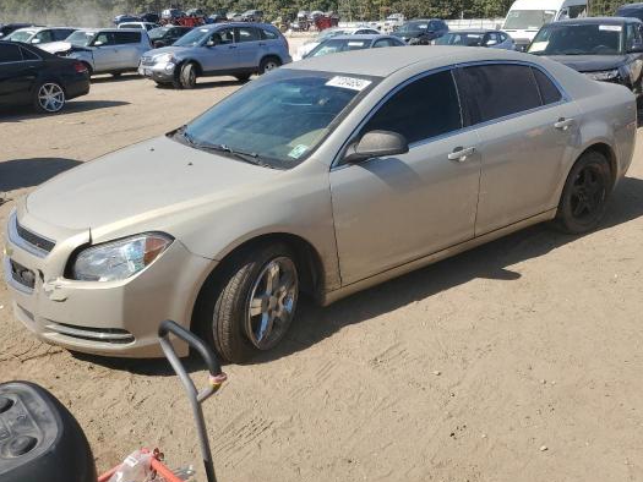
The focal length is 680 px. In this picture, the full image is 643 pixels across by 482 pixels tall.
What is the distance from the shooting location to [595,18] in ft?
37.7

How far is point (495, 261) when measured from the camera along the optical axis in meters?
5.16

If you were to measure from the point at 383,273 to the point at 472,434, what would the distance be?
52.2 inches

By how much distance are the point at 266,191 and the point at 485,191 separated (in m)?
1.74

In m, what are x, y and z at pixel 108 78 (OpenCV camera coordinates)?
(-6.83, -5.20, 21.70)

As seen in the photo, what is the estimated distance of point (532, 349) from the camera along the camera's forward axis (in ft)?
12.8

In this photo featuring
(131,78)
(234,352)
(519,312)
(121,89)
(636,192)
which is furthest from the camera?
(131,78)

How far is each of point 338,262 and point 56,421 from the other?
2642 millimetres

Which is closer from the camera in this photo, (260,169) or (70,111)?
(260,169)

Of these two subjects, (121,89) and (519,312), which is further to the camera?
(121,89)

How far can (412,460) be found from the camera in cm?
302

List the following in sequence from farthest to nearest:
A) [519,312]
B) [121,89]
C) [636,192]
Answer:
[121,89] > [636,192] > [519,312]

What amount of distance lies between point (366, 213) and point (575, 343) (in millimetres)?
1425

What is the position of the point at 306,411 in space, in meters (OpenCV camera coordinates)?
(-0.07, 0.84, 3.37)

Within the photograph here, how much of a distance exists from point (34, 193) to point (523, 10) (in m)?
20.5

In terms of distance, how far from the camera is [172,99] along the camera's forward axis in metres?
15.7

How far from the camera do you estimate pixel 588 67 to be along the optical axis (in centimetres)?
1000

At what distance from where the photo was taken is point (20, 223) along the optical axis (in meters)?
3.74

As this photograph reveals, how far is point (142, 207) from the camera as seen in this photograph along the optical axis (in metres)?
3.50

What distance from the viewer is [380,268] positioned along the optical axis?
13.8 ft

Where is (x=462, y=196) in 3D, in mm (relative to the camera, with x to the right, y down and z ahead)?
(941, -299, 4512)

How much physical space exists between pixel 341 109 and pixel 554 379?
1.98 meters

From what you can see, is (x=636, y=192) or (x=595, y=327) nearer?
(x=595, y=327)
